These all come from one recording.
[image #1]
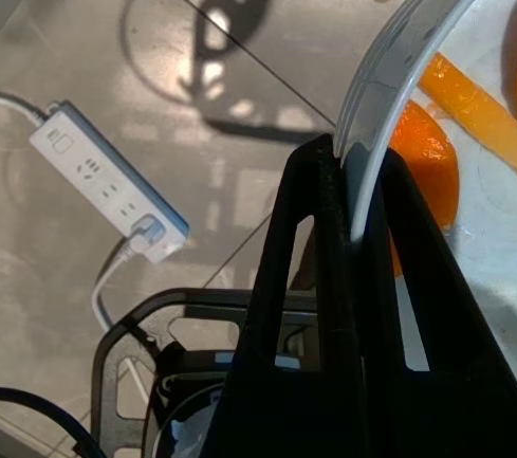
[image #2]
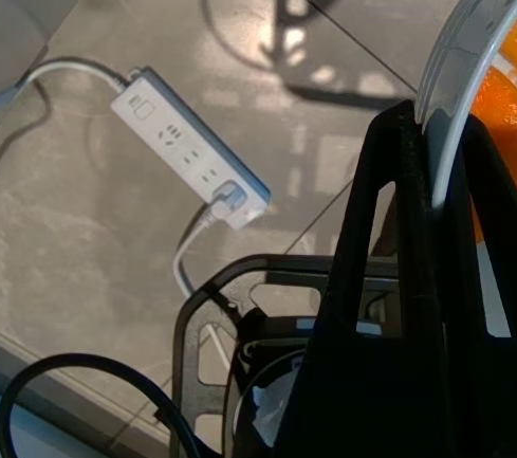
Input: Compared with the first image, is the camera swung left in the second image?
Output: yes
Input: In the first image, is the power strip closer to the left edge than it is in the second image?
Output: yes
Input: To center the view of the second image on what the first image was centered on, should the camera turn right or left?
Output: right
